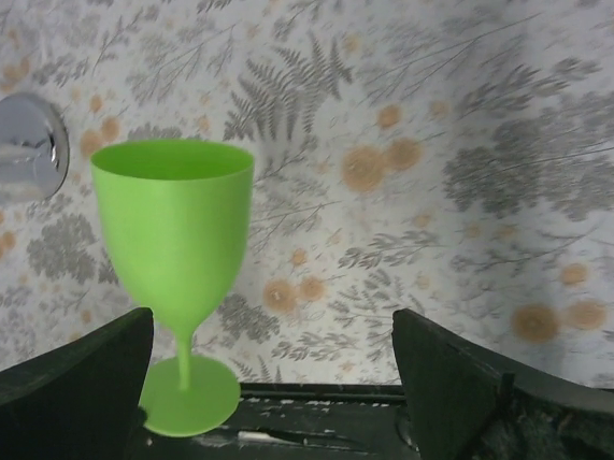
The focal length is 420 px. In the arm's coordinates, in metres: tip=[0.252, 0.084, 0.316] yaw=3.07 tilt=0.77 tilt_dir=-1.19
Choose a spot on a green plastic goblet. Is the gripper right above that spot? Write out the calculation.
Green plastic goblet: pixel (173, 196)
Where the gripper would land: (395, 225)
Gap right in the image ≈ -0.059 m
Gap up in the image ≈ 0.041 m
Image right, in the arm's axes = (cos(yaw), sin(yaw)) = (cos(3.07), sin(3.07)) = (-0.997, 0.072)
Image up, in the arm's axes = (-sin(yaw), cos(yaw)) = (-0.072, -0.997)
Move = gap right * image right + gap up * image up = -0.059 * (-0.997, 0.072) + 0.041 * (-0.072, -0.997) = (0.056, -0.045) m
Goal = tip + move = (0.252, 0.084) + (0.056, -0.045) = (0.308, 0.039) m
Distance to move = sqrt(0.056^2 + (-0.045)^2) = 0.072 m
Lined up (within 0.02 m)? 0.072 >= 0.02, so no
